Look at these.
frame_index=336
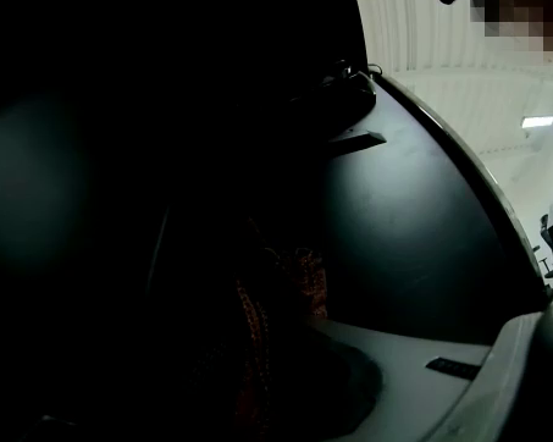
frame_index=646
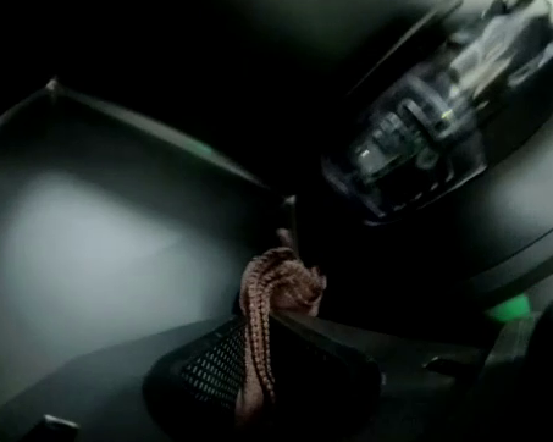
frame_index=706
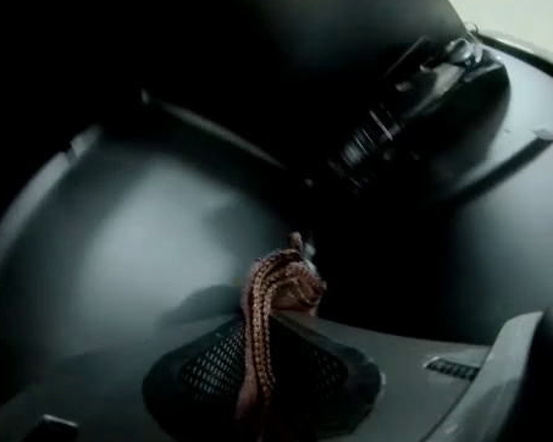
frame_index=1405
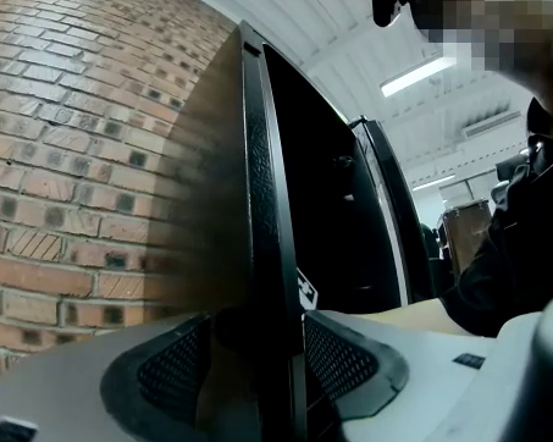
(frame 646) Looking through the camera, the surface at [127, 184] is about 3.9 in away.
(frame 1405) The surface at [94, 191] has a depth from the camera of 10.8 in.
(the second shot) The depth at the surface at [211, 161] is 6.2 in.
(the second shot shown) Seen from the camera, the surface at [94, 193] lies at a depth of 3.3 in.
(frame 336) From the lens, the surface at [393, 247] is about 4.8 in away.
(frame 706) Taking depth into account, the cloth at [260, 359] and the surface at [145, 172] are 7.2 in apart.
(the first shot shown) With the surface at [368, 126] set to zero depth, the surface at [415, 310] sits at -3.2 in.
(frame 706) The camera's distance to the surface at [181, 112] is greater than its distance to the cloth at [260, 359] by 4.0 in.
